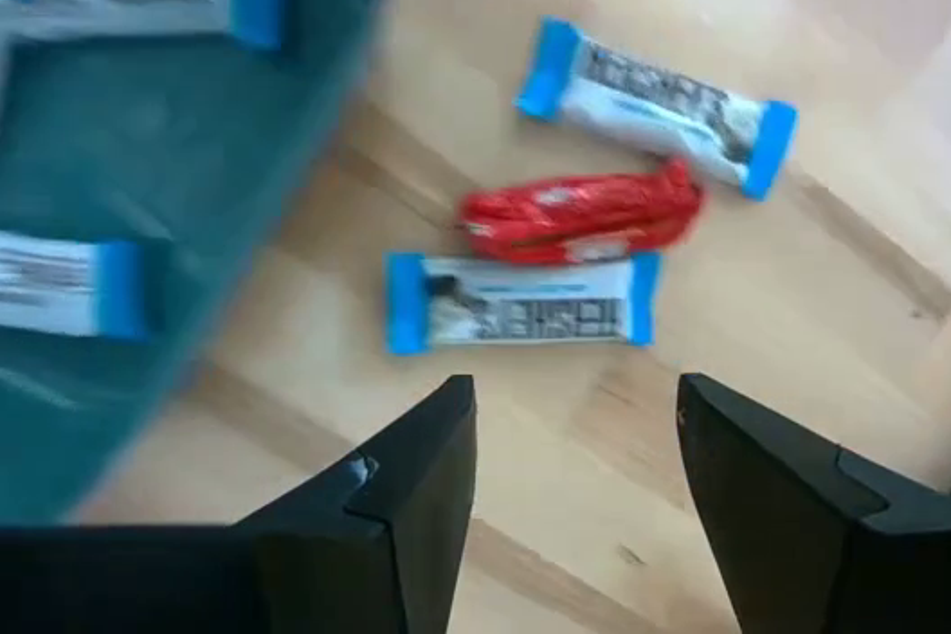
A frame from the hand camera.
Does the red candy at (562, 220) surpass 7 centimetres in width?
No.
